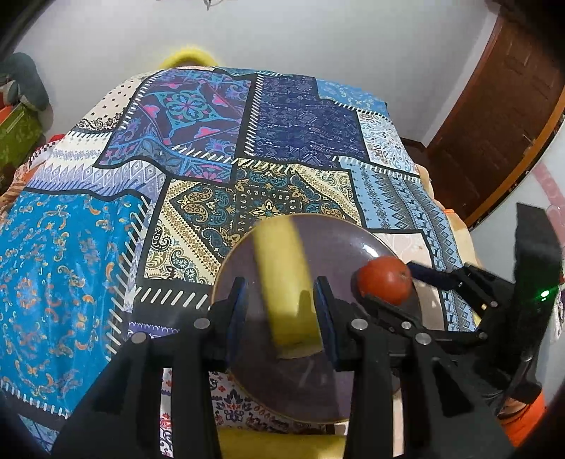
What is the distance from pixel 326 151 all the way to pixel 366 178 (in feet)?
0.236

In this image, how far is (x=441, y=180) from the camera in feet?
5.170

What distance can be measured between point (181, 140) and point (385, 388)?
0.988 ft

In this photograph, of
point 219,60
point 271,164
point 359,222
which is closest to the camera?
point 359,222

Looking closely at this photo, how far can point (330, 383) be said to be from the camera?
0.452ft

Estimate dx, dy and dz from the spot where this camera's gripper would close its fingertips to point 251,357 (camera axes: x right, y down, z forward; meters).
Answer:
(-0.023, 0.058, 0.003)

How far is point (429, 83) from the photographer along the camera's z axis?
3.732 feet

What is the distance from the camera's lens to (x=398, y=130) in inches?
61.48

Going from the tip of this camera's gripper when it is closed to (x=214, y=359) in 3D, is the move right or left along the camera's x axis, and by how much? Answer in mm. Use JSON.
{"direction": "left", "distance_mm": 23}

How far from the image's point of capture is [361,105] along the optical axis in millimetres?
390

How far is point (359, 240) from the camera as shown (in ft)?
0.717

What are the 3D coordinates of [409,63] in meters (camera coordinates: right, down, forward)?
(0.869, -1.130, 0.982)

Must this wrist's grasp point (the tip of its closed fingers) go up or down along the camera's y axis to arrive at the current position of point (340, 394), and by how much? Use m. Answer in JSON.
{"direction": "down", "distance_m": 0.097}

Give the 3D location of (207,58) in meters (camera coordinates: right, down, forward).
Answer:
(-0.370, -0.821, 0.772)

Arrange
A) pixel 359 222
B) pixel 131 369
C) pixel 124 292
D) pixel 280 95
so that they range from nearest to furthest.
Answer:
pixel 131 369 < pixel 124 292 < pixel 359 222 < pixel 280 95

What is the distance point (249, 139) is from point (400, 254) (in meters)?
0.254

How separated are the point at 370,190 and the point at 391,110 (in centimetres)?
153.9

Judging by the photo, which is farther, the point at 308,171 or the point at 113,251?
the point at 308,171

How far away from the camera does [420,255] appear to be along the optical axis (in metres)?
0.240

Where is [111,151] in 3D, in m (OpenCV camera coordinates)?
(-0.219, -0.097, 0.201)

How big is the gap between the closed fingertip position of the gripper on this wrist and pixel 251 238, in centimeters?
6.7

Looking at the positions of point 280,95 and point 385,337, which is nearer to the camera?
point 385,337

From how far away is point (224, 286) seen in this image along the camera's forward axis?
15.5 cm

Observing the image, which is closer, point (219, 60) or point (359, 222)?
point (359, 222)

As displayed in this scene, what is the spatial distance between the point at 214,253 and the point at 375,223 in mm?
193

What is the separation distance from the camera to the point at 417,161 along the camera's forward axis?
163.0cm

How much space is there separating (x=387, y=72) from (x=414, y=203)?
1339mm
